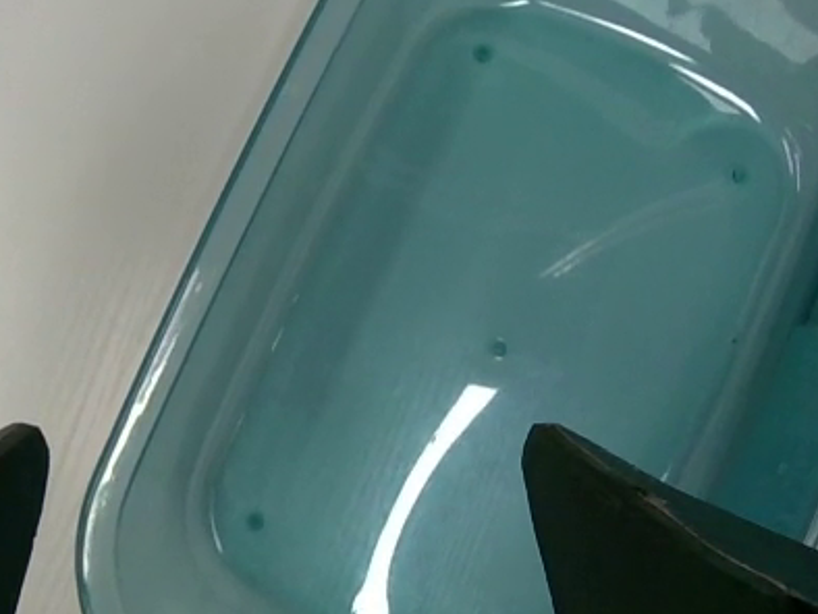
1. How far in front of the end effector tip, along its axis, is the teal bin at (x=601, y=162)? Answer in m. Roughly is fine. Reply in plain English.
Along where the gripper points, the separation between its tips and the teal bin at (x=601, y=162) is 0.21 metres.
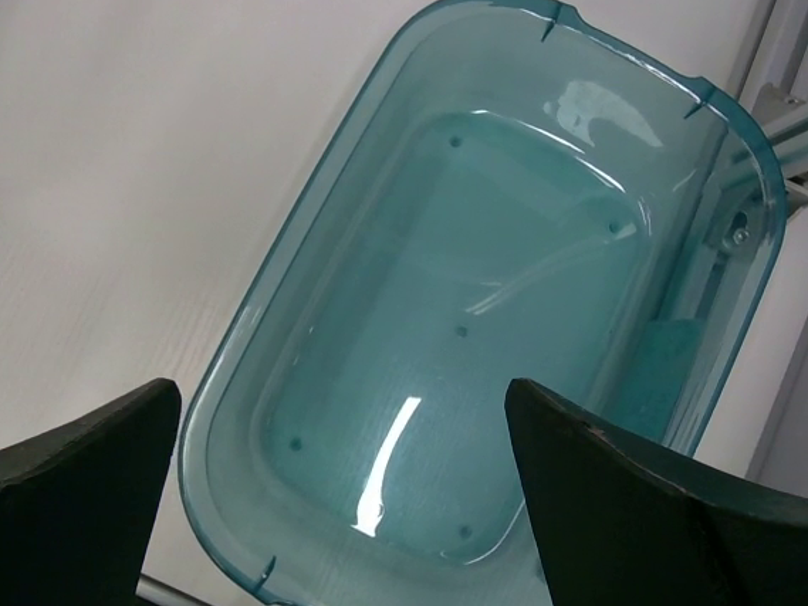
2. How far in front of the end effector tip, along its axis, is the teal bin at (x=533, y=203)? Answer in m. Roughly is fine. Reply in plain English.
Along where the gripper points, the separation between its tips and the teal bin at (x=533, y=203) is 0.23 metres.
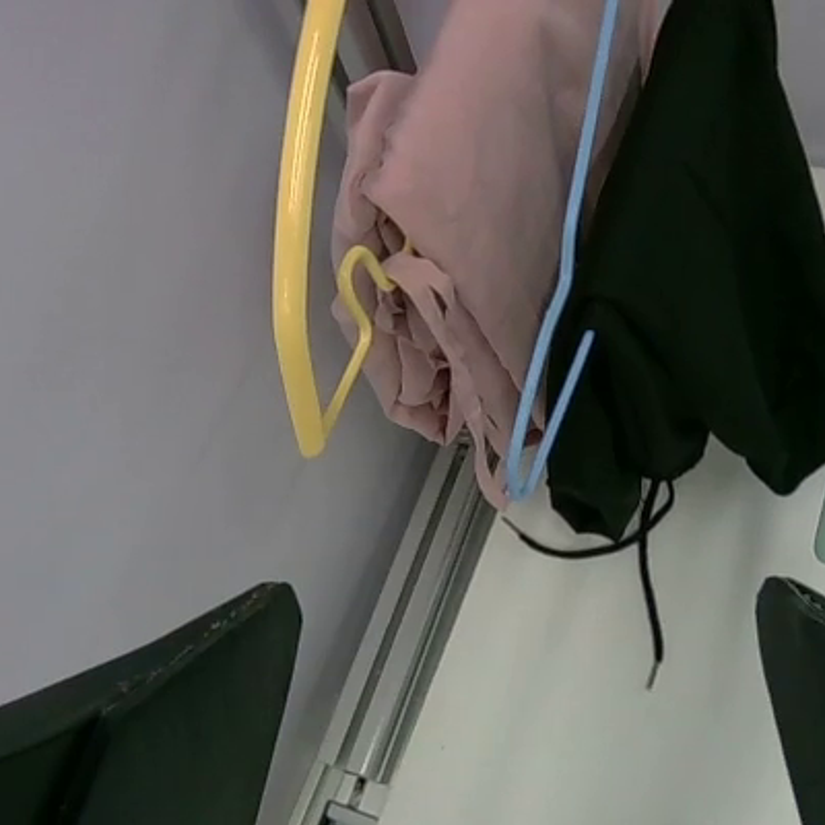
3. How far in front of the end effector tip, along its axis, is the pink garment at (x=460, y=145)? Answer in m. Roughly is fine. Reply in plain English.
Along where the gripper points, the separation between its tips and the pink garment at (x=460, y=145) is 0.23 metres.
